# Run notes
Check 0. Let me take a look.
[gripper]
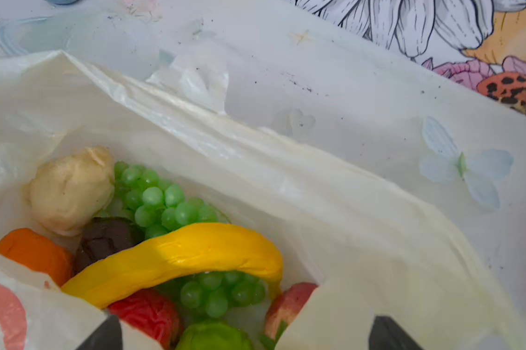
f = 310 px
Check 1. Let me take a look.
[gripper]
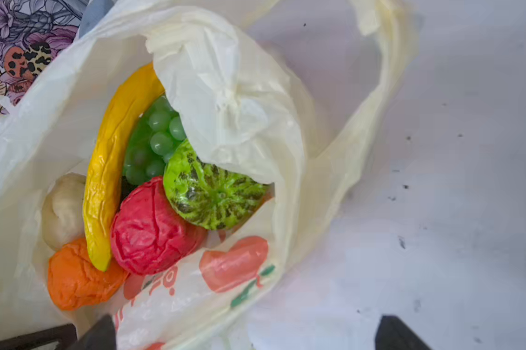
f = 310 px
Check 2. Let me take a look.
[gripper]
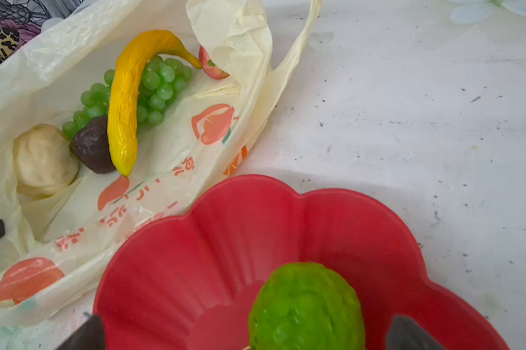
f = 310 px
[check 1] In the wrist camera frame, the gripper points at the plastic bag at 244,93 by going up.
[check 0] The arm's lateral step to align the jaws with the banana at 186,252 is 40 millimeters left.
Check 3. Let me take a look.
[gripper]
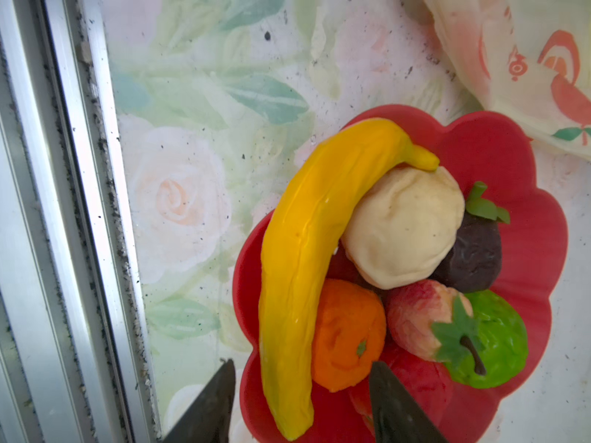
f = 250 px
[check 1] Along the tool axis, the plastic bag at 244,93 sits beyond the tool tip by 77 millimeters.
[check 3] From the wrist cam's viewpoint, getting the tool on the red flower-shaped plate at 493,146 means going up.
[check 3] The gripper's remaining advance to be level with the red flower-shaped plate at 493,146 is 109 millimeters.
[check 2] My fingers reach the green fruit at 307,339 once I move 31 millimeters right, 55 millimeters down and 37 millimeters forward.
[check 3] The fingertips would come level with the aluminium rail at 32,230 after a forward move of 75 millimeters.
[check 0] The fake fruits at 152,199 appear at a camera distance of 272 millimeters.
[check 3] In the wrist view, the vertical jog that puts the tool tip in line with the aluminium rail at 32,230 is 23 millimeters up.
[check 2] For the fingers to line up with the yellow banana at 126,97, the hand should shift 123 millimeters left.
